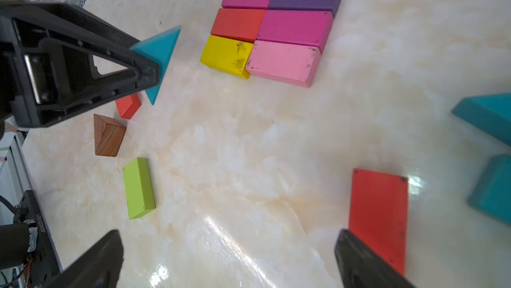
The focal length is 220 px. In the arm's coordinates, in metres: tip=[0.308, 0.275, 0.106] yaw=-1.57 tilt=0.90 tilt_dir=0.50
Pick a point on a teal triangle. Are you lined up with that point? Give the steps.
Teal triangle: pixel (156, 47)
Where the gripper would land, going straight down: (291, 221)
Offset right in the image ≈ -0.052 m
Offset up in the image ≈ 0.105 m
Image right, in the arm's axes = (cos(yaw), sin(yaw)) = (cos(-1.57), sin(-1.57)) = (0.001, -1.000)
Image up, in the arm's axes = (-sin(yaw), cos(yaw)) = (1.000, 0.001)
Move = offset right × image right + offset up × image up = -0.052 × (0.001, -1.000) + 0.105 × (1.000, 0.001) = (0.105, 0.052) m
New position = tip + move = (0.308, 0.275) + (0.105, 0.052) = (0.413, 0.327) m
Distance to move = √(0.105² + 0.052²) = 0.117 m
Lined up (within 0.02 m)? 0.117 ≥ 0.02, so no
